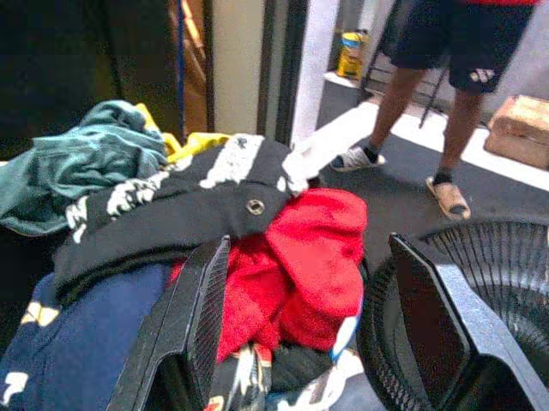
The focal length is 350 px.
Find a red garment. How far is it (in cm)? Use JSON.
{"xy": [294, 282], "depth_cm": 27.4}
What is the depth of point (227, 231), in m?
0.280
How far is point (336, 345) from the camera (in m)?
0.318
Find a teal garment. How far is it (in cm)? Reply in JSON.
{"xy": [109, 149], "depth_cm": 32.6}
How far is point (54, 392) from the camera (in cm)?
22.3
